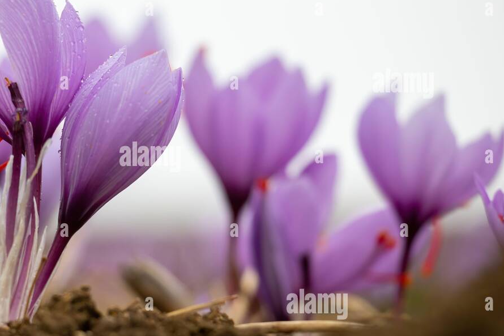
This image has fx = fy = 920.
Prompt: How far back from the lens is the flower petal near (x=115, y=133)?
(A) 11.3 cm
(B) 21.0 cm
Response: B

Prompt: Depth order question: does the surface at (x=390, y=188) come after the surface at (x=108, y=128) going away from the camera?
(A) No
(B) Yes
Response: B

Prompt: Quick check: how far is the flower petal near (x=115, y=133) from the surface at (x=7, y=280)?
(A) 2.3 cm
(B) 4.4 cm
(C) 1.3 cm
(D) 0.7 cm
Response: B

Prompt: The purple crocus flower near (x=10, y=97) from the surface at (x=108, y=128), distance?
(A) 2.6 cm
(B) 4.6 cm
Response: A

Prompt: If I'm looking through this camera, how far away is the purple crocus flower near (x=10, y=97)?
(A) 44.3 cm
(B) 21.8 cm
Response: B

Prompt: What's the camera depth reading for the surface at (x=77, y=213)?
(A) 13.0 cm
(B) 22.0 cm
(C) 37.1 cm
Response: B

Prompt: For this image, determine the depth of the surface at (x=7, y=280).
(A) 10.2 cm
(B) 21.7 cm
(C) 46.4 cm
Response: B

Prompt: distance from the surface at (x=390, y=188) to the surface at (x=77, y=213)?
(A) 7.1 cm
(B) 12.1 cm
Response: B

